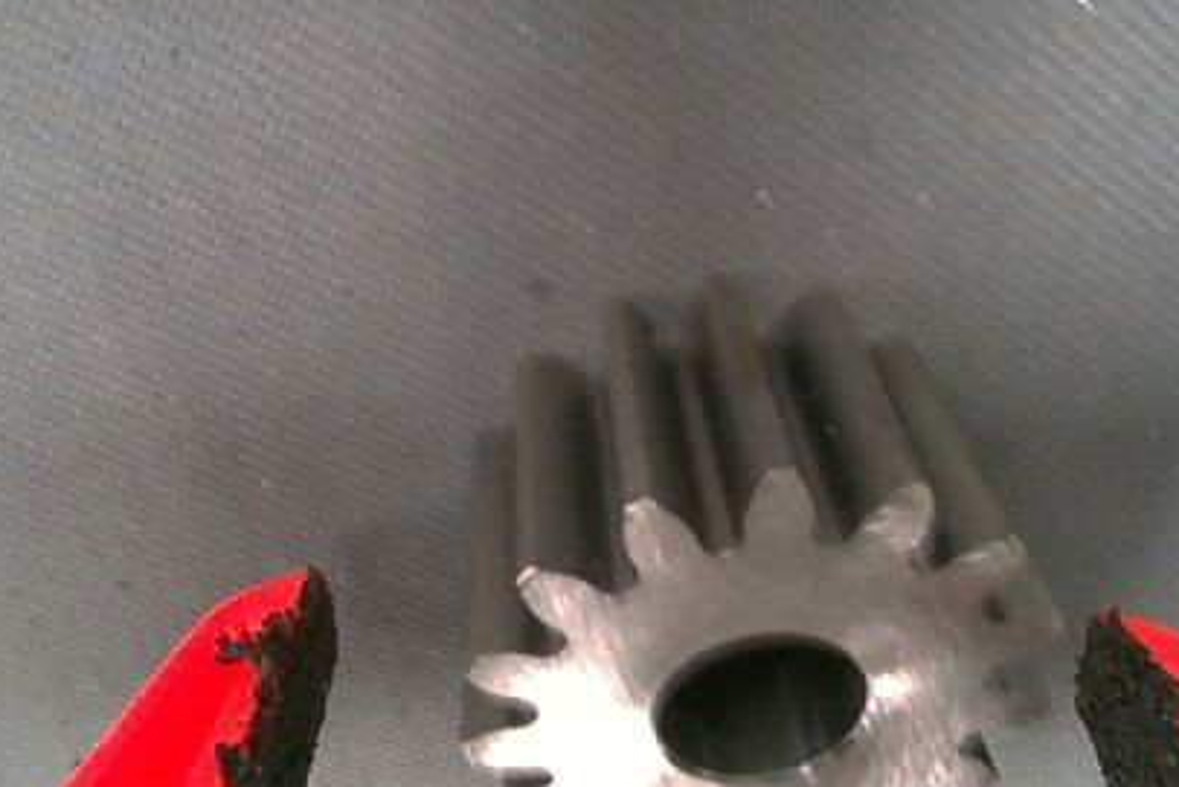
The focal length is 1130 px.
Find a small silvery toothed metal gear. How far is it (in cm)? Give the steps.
Pixel: (765, 608)
Endpoints: (465, 727), (971, 460)
Size in pixels = √((971 - 465)² + (727 - 460)²) = 572 px
Actual size ≈ 3.9 cm
Distance = focal length × actual size / size in pixels = 1130 × 3.9 / 572 = 7.7 cm
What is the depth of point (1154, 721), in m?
0.086
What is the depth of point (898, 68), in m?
0.079
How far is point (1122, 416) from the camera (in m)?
0.098
